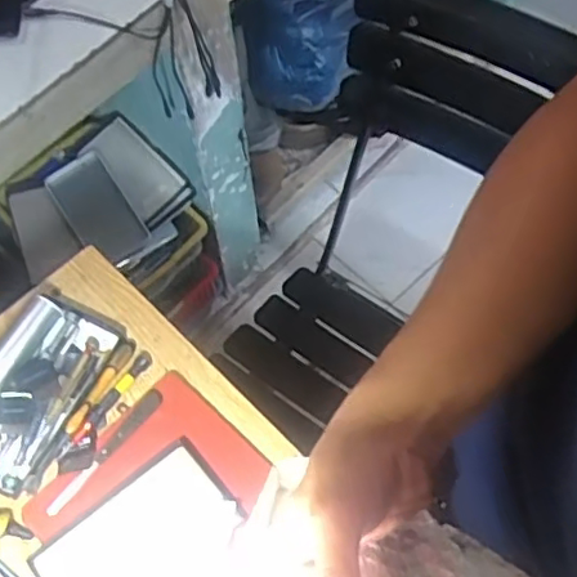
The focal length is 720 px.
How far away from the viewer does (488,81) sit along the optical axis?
2.478 ft

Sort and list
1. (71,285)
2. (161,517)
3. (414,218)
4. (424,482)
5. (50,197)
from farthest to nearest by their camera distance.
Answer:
(414,218) > (50,197) > (71,285) > (161,517) > (424,482)

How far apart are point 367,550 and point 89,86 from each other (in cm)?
59.1

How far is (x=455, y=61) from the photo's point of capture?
762mm

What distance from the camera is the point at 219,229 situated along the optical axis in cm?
122.1

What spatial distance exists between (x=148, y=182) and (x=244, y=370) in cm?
35.8

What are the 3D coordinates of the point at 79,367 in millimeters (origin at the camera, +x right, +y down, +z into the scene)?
(-210, 80, 712)

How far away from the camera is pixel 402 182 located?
1588 millimetres

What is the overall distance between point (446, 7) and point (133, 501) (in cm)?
55.4

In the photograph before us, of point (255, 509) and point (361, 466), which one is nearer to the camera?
point (361, 466)

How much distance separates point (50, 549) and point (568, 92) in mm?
543

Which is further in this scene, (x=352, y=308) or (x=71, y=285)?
(x=352, y=308)

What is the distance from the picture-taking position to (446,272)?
0.416 metres

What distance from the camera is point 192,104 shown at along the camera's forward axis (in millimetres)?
952

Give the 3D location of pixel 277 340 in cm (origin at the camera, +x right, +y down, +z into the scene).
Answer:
(-1.5, 7.3, 99.6)

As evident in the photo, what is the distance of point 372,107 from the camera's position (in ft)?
2.751

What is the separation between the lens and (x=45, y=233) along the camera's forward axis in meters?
1.081

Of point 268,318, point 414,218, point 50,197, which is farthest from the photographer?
point 414,218

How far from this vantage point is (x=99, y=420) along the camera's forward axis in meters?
0.686

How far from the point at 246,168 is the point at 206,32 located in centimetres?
30.6

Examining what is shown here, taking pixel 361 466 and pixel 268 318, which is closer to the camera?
pixel 361 466

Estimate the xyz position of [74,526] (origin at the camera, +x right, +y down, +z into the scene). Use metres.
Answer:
(-0.194, 0.215, 0.634)

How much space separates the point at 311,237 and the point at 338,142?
0.200 m
